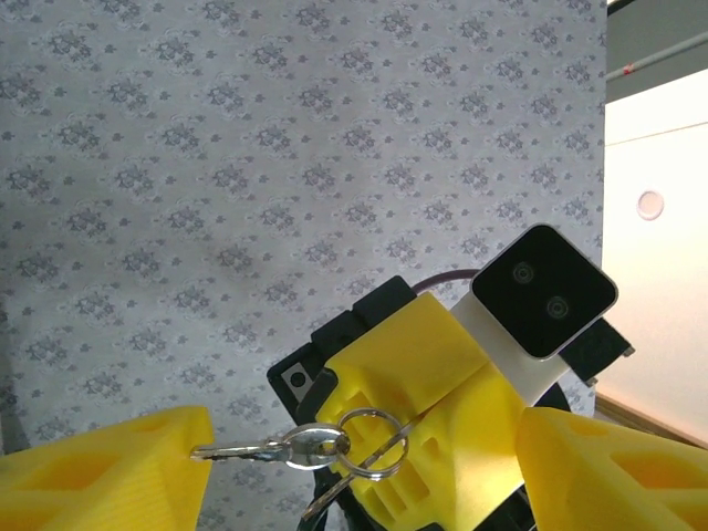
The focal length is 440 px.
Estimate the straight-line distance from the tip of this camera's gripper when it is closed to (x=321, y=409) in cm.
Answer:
2.5

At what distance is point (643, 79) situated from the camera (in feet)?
6.97

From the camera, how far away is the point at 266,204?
651 millimetres

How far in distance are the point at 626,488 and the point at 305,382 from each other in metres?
0.13

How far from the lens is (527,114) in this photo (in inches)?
29.04

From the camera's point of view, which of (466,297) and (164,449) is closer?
(164,449)

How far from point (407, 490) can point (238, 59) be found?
65.4cm

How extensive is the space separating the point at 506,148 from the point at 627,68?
202.9 centimetres

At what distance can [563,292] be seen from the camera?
0.16 metres

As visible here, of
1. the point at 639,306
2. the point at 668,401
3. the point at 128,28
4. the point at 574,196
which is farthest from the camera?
the point at 639,306

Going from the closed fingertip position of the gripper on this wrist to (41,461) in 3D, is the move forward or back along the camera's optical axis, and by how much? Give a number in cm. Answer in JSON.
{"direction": "back", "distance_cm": 2.6}

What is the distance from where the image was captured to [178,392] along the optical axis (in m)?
0.65

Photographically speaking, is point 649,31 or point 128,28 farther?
point 649,31

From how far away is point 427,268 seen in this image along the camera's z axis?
0.72m

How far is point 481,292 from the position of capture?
17.2cm

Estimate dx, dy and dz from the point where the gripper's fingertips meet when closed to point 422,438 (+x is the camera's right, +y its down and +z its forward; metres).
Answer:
(0.012, 0.000, -0.004)

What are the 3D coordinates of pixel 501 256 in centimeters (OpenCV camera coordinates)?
(5.6, -0.4, 17.2)

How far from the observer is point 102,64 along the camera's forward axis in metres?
0.58

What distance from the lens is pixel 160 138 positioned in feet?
2.00

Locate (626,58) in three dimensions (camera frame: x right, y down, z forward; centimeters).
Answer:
(138.3, -107.7, 221.9)

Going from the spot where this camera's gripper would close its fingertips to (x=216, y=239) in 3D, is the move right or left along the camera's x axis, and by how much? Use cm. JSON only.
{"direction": "left", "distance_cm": 21.2}

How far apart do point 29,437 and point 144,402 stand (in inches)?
6.08

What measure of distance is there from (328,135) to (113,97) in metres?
0.30

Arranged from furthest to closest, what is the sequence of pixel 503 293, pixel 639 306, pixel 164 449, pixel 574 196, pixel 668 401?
pixel 639 306, pixel 668 401, pixel 574 196, pixel 503 293, pixel 164 449

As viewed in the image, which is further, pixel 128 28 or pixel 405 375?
pixel 128 28

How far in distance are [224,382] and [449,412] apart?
0.64m

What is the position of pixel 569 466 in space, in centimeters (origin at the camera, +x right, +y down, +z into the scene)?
(3.5, 3.3, 7.1)
